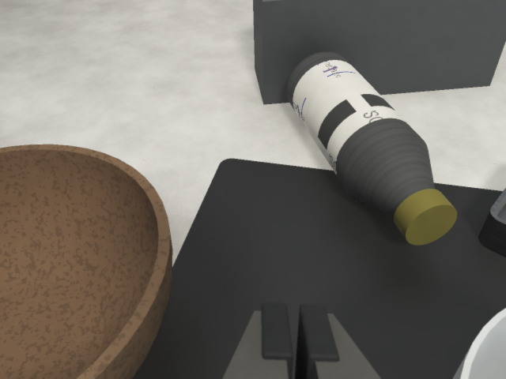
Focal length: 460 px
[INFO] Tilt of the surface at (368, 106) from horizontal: 2°
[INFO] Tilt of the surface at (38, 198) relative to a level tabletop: 63°
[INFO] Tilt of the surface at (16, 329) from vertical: 90°
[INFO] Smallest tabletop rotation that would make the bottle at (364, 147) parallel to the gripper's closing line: 73°
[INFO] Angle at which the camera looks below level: 42°
